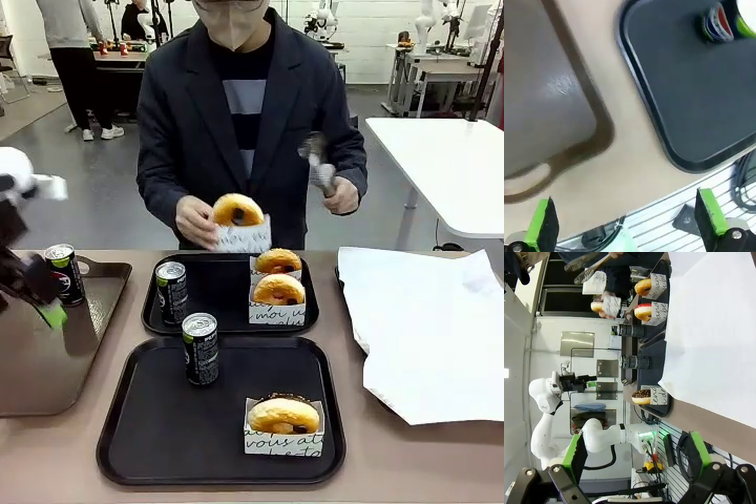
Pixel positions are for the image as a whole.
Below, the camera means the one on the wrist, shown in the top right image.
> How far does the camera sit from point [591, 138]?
about 33 cm
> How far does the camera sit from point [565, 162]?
about 32 cm
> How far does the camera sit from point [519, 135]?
about 32 cm
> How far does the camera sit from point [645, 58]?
about 32 cm
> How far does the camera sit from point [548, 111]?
about 32 cm
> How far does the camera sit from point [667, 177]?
about 37 cm
